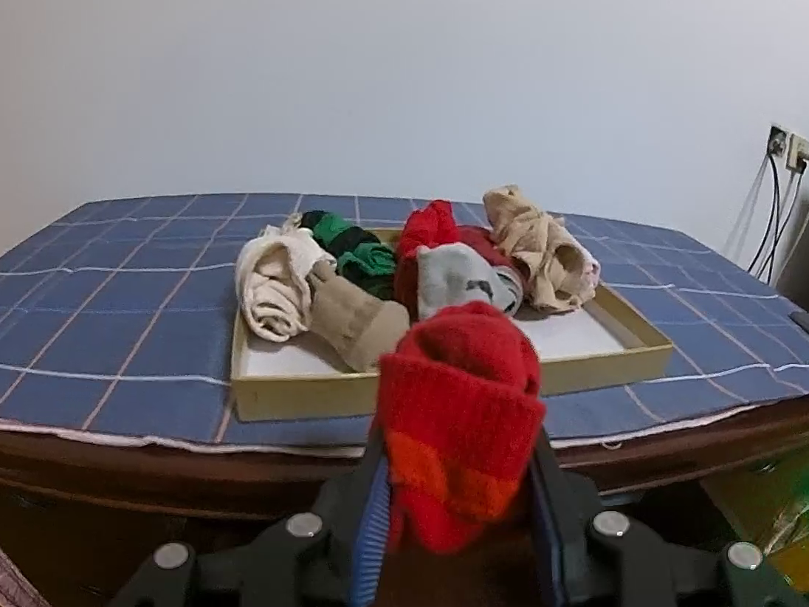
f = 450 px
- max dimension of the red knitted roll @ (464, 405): 6.1cm
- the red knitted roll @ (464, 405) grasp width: 3.9cm
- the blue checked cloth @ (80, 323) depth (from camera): 27.5cm
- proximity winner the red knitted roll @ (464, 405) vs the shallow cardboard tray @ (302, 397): the red knitted roll
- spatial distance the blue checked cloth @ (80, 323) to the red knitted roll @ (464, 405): 36.0cm
